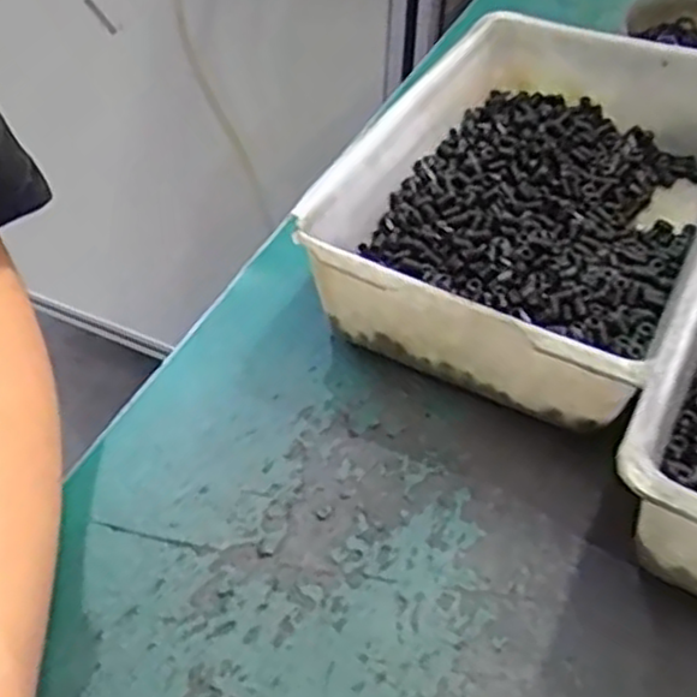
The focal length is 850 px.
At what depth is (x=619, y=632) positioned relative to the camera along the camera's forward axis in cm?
24.8

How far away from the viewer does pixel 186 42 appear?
76.2 centimetres

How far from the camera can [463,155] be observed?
0.373 m

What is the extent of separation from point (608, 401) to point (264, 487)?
0.376ft

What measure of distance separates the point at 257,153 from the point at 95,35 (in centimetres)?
20.5

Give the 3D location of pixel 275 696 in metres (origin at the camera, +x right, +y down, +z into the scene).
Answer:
(-0.020, 0.097, 0.235)

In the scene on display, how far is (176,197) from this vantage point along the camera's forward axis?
2.979 ft

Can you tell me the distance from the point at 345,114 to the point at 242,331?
50.4cm

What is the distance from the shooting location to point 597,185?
0.375 meters

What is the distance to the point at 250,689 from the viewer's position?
236mm

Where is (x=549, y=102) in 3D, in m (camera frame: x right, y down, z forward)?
(0.094, -0.114, 0.399)

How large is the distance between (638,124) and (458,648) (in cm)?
26.5

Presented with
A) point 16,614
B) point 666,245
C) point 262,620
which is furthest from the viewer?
point 666,245

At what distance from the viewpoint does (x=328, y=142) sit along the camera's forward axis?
807 millimetres

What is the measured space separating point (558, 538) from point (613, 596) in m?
0.024

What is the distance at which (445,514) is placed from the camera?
275 mm

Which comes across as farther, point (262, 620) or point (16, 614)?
point (262, 620)

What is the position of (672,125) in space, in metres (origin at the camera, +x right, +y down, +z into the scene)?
(0.147, -0.101, 0.391)

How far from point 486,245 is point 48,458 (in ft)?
0.585

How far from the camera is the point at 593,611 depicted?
0.829ft

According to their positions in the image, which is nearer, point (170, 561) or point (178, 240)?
point (170, 561)

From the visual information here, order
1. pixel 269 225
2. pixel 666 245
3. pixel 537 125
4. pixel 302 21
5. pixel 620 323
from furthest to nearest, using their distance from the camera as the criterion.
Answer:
pixel 269 225 → pixel 302 21 → pixel 537 125 → pixel 666 245 → pixel 620 323
